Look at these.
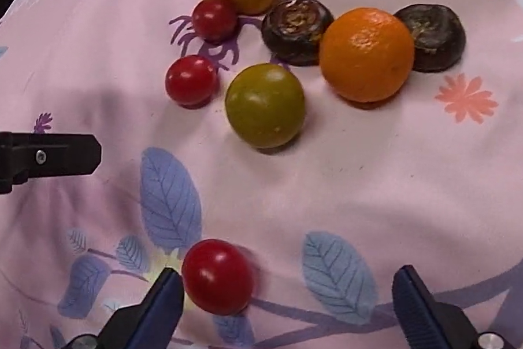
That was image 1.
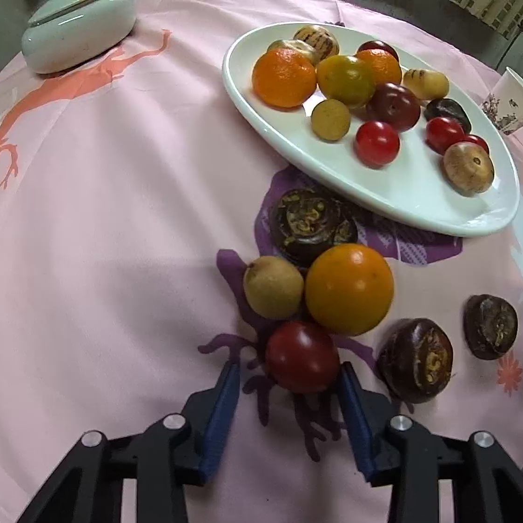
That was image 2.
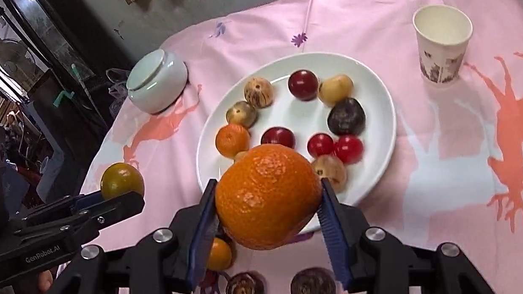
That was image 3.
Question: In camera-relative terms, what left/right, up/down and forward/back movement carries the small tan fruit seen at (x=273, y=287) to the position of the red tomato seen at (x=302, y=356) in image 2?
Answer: 1.2 centimeters to the right, then 2.7 centimeters down, then 0.5 centimeters back.

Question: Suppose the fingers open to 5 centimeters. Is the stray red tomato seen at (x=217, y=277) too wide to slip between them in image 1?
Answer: No.

